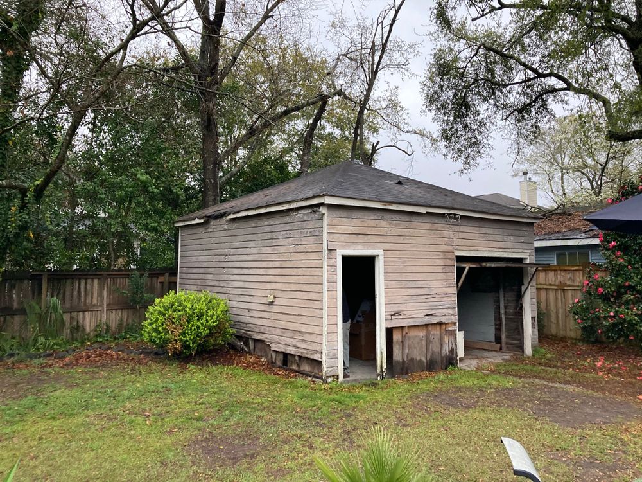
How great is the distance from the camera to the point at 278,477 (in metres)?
3.64

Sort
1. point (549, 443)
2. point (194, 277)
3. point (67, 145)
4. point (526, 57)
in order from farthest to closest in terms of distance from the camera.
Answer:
point (526, 57), point (194, 277), point (67, 145), point (549, 443)

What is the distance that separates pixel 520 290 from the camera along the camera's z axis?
9.72m

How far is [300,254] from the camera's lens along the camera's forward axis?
723 centimetres

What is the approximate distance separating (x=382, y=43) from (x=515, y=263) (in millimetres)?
15661

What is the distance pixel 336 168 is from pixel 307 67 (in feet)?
34.9

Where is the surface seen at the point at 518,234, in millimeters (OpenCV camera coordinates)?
(4546, -155, 9672)

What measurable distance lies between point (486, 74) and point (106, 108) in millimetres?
11957

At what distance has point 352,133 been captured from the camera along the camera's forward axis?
24.9m

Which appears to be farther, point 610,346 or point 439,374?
point 610,346

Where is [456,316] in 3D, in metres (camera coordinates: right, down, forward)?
(2.63, 1.46, 8.14)

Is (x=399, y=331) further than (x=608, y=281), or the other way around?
(x=608, y=281)

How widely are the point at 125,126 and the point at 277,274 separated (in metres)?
7.00

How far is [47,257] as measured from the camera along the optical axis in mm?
10633

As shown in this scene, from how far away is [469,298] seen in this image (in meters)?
11.0

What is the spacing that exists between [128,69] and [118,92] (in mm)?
969

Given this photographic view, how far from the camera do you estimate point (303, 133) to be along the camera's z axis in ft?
71.1

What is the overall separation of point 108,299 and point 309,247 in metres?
6.48

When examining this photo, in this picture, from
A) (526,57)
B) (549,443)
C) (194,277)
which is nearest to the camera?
(549,443)

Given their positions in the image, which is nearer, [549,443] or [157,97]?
[549,443]

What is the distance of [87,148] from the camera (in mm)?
11508

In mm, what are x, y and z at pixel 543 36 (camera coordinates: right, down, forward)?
(6145, -5648, 11602)

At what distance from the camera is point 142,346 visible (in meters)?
9.61
